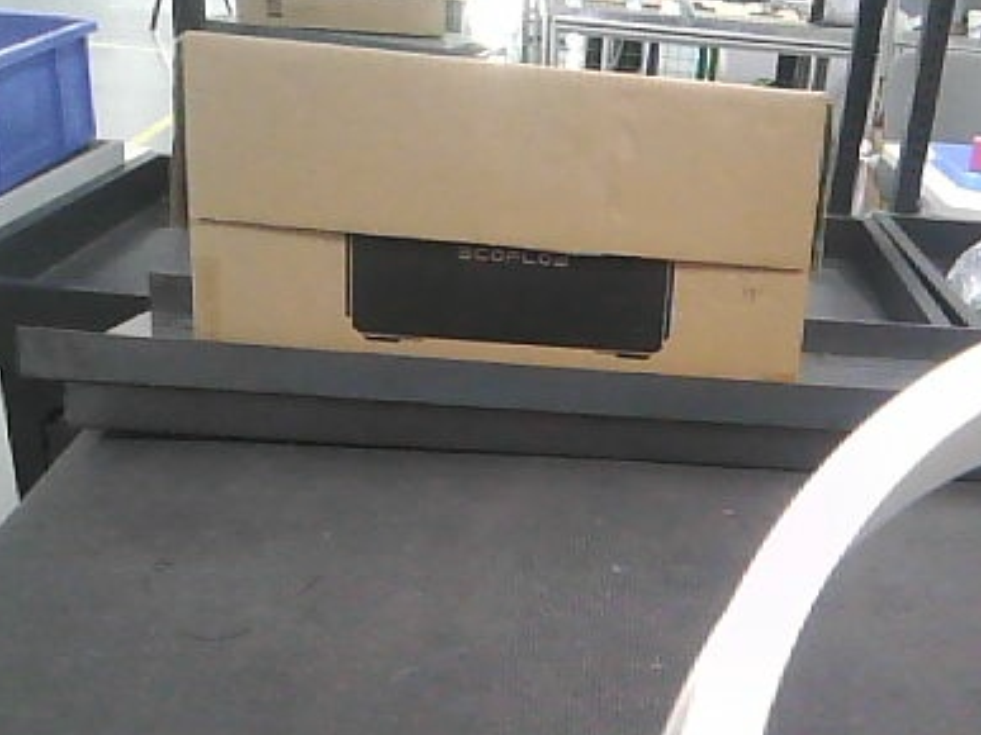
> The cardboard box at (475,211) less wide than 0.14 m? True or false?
False
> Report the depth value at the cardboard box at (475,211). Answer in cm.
About 91.9 cm.
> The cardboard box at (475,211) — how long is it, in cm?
I'd guess 44.8 cm.
